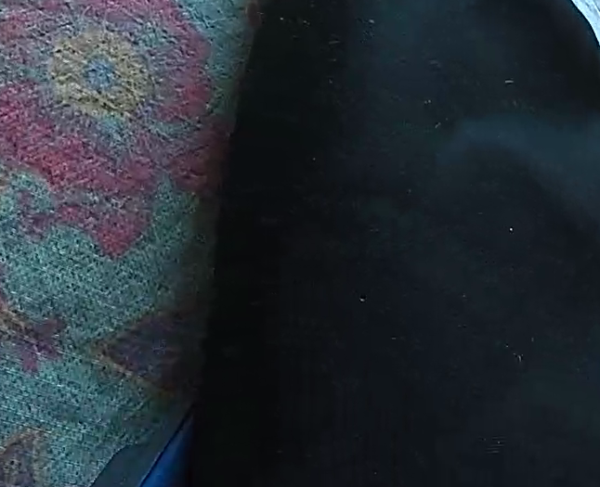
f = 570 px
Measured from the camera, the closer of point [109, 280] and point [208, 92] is point [109, 280].
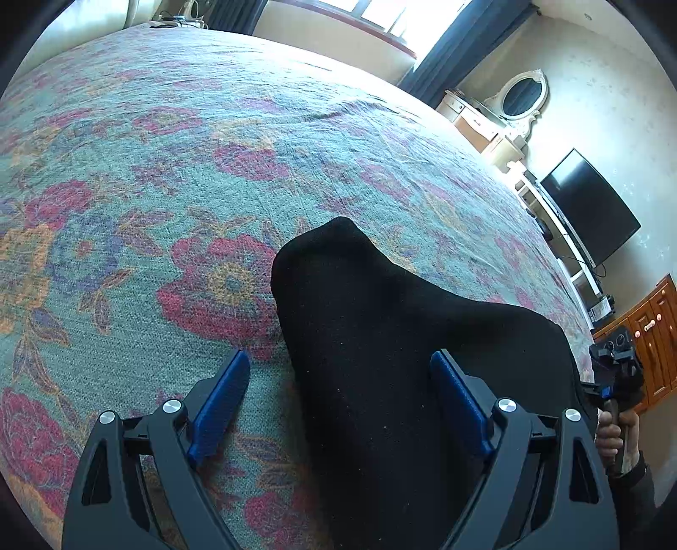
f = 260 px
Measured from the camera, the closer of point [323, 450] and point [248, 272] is point [323, 450].
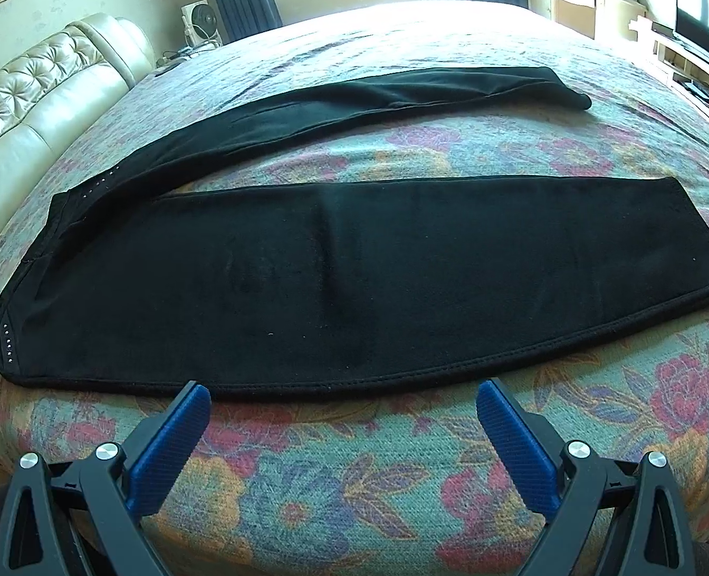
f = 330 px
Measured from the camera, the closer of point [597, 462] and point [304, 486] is point [597, 462].
